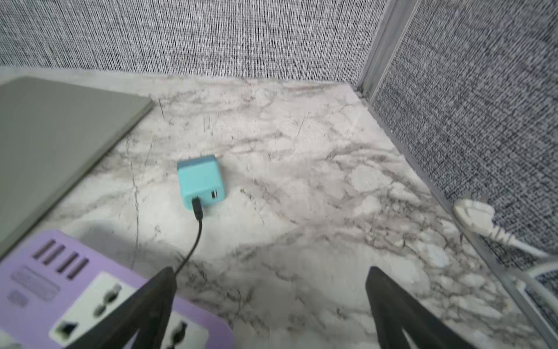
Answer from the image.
1. Set the gripper width for the teal charger: how wide is it? Reply in plain English.
Approximately 40 millimeters.
2. Checking: how far is the teal charger near (x=200, y=181) from the purple power strip near (x=90, y=290)? Reply in plain English.
roughly 100 millimeters
3. Is the purple power strip farther from the camera than the teal charger, or is it the other way around? Reply in plain English.
It would be the teal charger.
